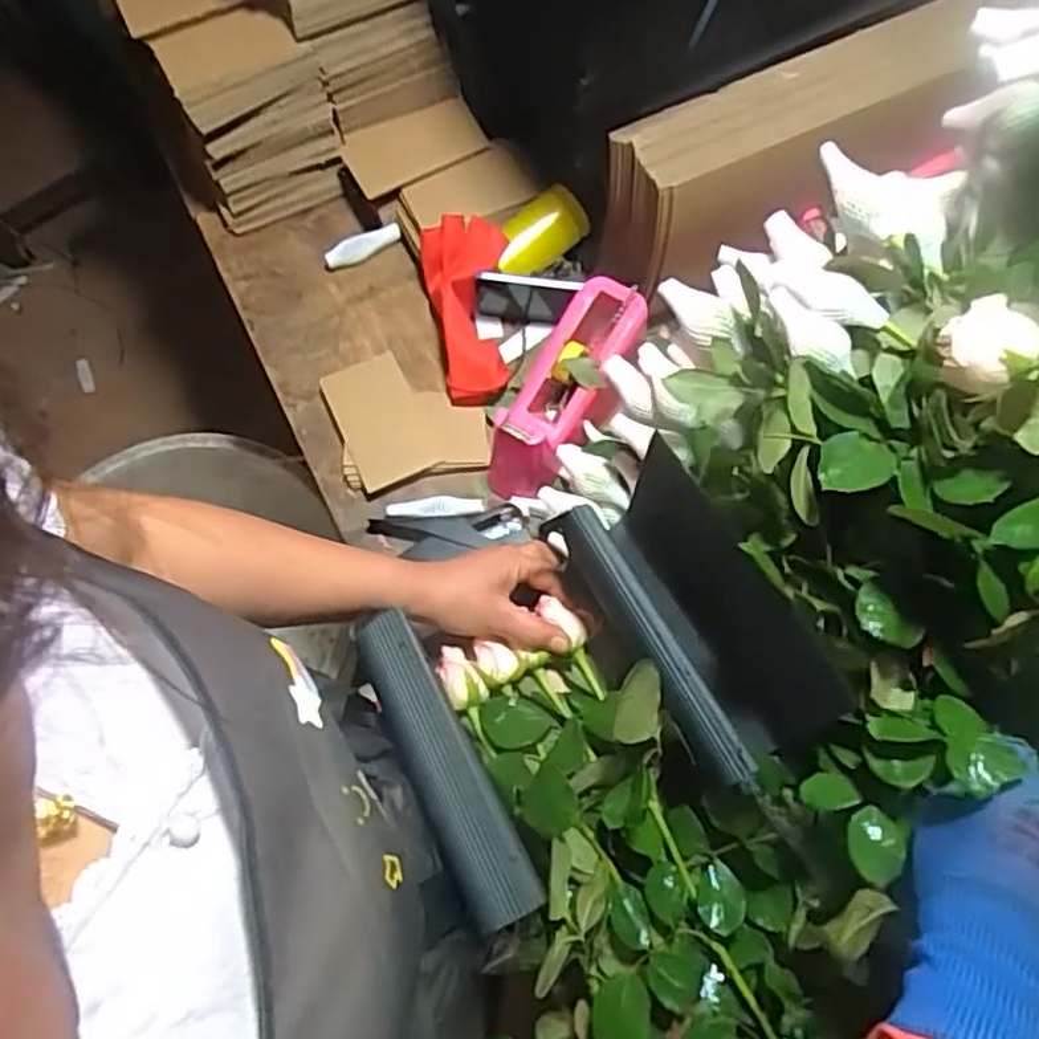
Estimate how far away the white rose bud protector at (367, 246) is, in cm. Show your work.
Endpoints: (324, 260), (401, 234)
True size ≈ 9.0 cm
Size in pixels = √((401 − 324)² + (260 − 234)²) = 81 px
Focal length ≈ 800 px
Distance = focal length × true size ÷ size in pixels = 800 × 9.0 ÷ 81 = 88.9 cm
